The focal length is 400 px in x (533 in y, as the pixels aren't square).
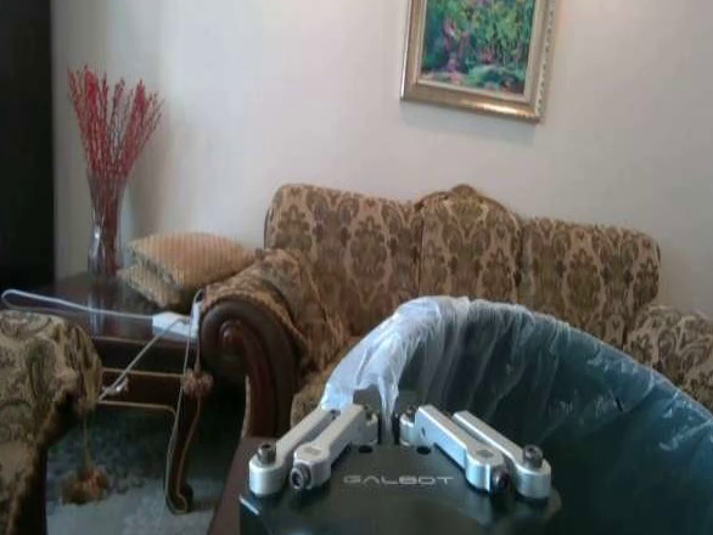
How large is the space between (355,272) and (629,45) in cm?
187.6

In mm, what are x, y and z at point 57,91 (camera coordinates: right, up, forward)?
(-1526, 674, 2039)

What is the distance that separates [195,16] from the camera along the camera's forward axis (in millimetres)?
2048

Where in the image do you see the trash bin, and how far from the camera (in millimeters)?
(604, 422), 257 millimeters

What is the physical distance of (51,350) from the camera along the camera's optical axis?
2.706 feet

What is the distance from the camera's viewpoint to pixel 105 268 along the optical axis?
1.911 metres

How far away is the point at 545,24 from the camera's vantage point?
2.139 meters

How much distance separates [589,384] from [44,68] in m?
2.512

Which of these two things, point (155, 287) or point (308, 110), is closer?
point (155, 287)

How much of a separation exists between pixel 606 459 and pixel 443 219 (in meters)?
1.764

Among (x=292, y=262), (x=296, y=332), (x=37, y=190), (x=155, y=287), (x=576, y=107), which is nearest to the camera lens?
(x=296, y=332)

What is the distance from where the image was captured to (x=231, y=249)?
183.1 centimetres

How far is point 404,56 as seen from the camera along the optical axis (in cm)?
212.0

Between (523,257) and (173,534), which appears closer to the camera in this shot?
(173,534)

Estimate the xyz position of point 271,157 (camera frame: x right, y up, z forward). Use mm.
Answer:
(-454, 448, 2136)

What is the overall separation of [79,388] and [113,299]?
0.870m

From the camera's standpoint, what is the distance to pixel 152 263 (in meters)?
1.653

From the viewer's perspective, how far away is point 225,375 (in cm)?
132.1
